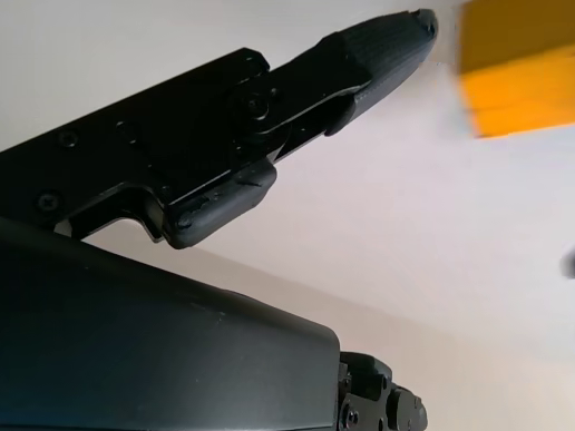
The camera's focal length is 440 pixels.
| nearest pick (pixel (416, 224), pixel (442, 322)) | Pixel (416, 224). |
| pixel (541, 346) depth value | 74.2 cm. |
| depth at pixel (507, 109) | 18.6 cm. |
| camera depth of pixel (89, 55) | 35.8 cm. |
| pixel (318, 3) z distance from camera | 27.4 cm. |
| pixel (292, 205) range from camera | 50.0 cm. |
